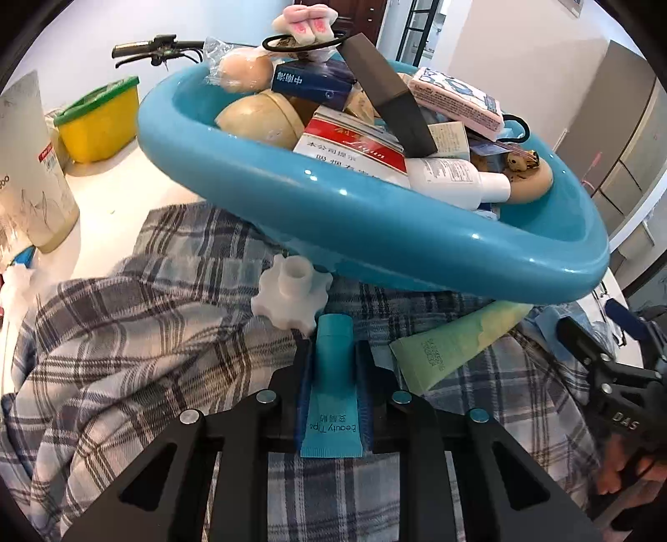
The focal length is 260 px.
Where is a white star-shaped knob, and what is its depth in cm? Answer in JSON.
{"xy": [289, 296], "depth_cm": 12.0}
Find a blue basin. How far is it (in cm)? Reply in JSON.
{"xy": [375, 233], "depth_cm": 4.6}
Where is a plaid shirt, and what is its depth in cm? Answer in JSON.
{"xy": [138, 355], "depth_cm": 10.9}
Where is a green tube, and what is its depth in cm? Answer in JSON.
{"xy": [454, 340], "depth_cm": 13.0}
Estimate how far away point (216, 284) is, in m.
0.13
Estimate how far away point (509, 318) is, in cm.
13.8
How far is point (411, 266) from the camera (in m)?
0.05
